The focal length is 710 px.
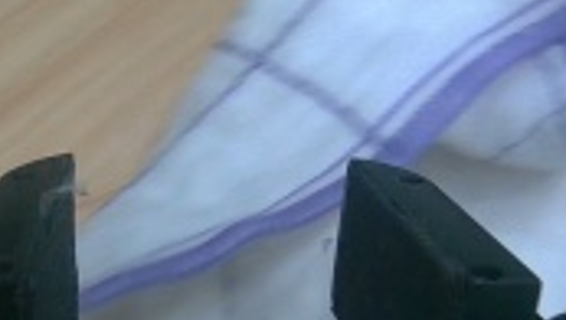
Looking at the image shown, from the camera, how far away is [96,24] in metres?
0.235

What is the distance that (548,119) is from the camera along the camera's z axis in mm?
190

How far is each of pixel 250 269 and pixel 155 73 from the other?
7.9 centimetres

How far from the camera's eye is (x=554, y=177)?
0.632 feet

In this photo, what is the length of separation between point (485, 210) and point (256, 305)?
6.2 centimetres

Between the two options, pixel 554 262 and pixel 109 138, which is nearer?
pixel 554 262

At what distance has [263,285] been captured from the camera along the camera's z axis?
17.1 centimetres

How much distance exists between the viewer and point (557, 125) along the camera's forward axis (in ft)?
0.625

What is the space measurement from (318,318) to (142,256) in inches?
1.71

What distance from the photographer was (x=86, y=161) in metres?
0.200

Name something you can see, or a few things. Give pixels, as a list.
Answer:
- cloth [433, 96]

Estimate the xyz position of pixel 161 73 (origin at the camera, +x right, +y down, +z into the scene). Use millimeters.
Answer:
(-38, -27, 221)

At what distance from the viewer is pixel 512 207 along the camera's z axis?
7.37 inches

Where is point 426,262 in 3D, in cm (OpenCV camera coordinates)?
(1.5, 1.1, 7.9)

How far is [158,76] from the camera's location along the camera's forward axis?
8.66 inches
